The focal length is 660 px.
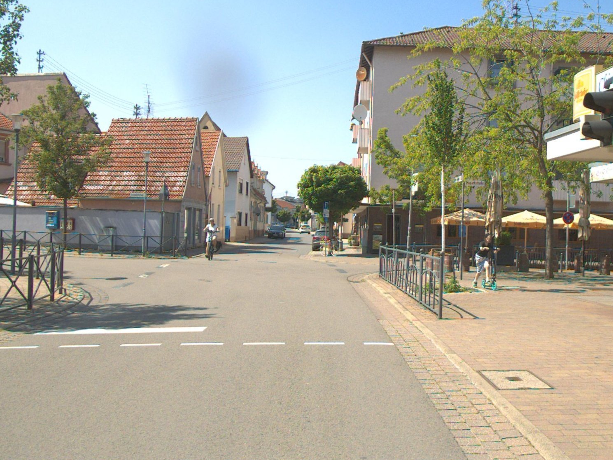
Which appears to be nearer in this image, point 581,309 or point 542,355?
point 542,355

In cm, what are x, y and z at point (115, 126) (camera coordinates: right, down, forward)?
(-1202, -621, 4240)

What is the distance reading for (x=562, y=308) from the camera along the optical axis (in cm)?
1149

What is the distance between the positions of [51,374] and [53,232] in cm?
3034

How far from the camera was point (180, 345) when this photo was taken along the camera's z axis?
8.30 meters

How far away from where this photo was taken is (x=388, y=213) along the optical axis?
4026cm

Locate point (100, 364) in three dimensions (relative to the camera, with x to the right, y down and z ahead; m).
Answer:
(-2.19, 1.37, 7.23)

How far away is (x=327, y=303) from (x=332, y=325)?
10.6 feet

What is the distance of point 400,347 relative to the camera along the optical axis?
26.6 feet

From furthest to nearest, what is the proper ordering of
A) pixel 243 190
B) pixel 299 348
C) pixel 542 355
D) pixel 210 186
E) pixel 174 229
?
pixel 243 190, pixel 210 186, pixel 174 229, pixel 299 348, pixel 542 355

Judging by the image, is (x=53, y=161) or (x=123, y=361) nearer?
(x=123, y=361)

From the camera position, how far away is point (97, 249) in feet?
113

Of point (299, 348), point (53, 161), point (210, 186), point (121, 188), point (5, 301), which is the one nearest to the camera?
point (299, 348)

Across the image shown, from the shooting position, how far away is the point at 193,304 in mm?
13313

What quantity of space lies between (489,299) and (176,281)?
9655mm

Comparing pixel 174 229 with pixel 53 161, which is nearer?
pixel 53 161

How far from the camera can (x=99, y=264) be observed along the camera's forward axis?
997 inches

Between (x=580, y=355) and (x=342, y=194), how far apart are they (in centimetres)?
2987

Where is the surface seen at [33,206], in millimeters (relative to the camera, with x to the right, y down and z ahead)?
(-15659, -1274, 39071)

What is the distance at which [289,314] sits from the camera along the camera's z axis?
11.4 m

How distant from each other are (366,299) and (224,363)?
711 centimetres

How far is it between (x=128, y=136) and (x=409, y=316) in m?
33.8

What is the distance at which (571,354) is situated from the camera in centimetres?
737
